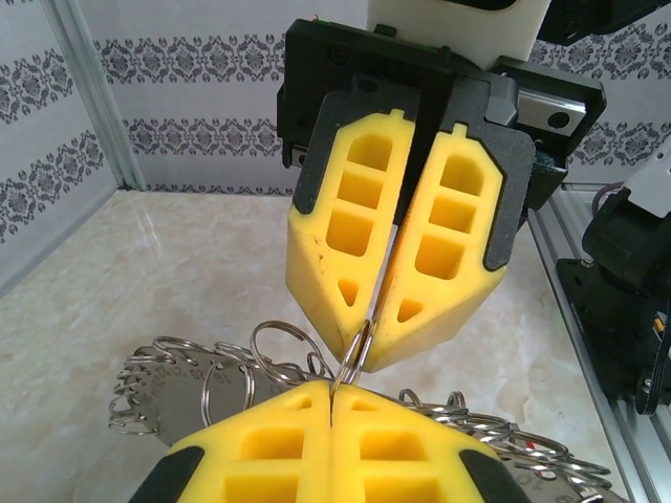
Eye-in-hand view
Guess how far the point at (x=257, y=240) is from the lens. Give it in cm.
61.3 cm
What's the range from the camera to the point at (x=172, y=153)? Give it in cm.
78.6 cm
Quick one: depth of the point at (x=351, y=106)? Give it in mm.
112 mm
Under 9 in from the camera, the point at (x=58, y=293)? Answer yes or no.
no
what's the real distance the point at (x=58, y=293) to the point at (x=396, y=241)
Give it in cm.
58.0 cm
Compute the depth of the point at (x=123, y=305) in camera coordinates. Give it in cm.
51.9 cm
